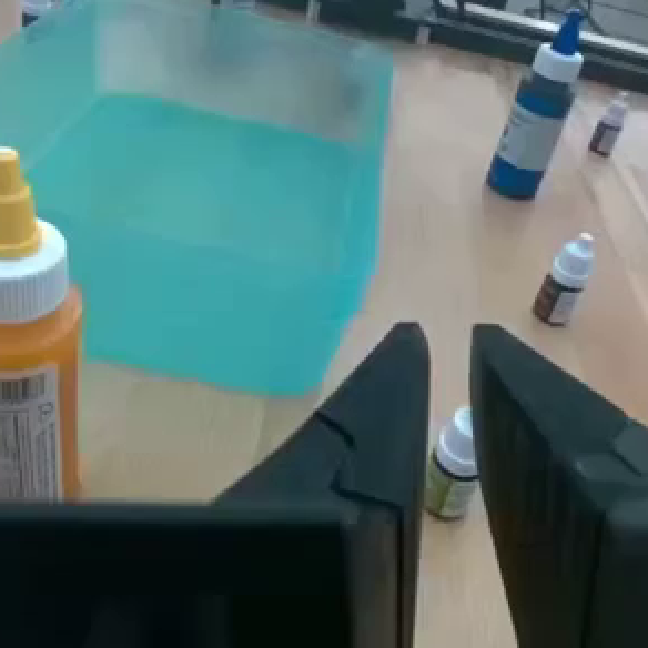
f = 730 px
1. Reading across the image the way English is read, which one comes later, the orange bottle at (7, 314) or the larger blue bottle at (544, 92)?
The larger blue bottle
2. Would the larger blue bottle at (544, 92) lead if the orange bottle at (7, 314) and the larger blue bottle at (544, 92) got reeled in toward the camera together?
No
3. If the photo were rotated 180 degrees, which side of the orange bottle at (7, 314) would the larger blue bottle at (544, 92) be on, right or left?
Left
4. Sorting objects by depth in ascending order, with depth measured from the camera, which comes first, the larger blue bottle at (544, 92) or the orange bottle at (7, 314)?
The orange bottle
